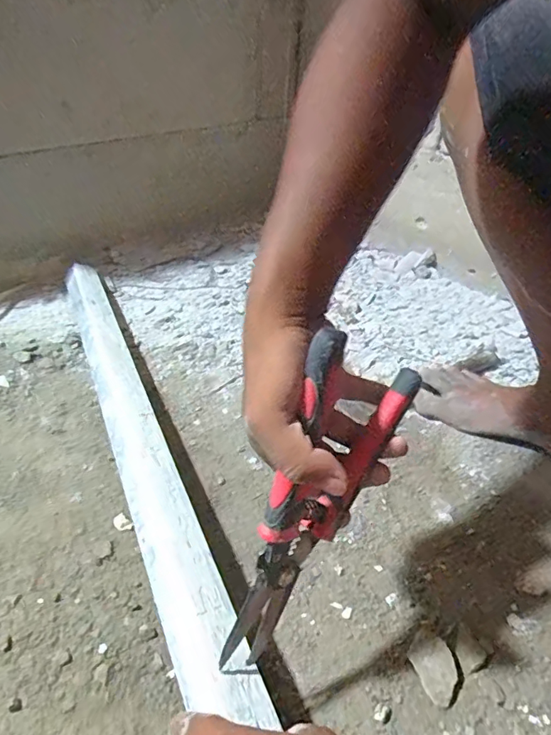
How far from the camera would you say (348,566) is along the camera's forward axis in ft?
1.385

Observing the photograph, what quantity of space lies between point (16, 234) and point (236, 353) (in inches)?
14.82

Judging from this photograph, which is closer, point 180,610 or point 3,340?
point 180,610

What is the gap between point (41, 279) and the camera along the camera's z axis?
2.539 ft

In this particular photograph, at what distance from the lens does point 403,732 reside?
329 millimetres

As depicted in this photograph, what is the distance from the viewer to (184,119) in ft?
2.701

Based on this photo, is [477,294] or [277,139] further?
[277,139]

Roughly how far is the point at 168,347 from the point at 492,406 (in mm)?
417

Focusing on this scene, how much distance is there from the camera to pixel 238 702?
28.5cm

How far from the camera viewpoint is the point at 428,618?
0.390 m

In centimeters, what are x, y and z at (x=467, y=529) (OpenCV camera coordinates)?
(18.3, 15.4, 46.1)

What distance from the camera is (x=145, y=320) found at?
28.40 inches

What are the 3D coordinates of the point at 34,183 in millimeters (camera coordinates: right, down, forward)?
(-363, -276, 728)

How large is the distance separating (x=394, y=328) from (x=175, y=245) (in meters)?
0.448

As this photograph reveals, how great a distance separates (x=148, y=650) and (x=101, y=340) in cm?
35.9

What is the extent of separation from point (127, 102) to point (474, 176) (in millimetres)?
518

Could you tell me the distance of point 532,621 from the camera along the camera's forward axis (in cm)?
39.4

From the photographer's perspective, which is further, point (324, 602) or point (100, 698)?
point (324, 602)

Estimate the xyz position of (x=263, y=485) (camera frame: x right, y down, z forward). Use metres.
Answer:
(-0.012, 0.119, 0.486)

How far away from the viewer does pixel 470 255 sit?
0.809 m

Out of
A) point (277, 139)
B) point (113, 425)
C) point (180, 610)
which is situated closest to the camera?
point (180, 610)

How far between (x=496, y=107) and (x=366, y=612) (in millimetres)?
427

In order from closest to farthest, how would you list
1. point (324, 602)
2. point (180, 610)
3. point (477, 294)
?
point (180, 610), point (324, 602), point (477, 294)
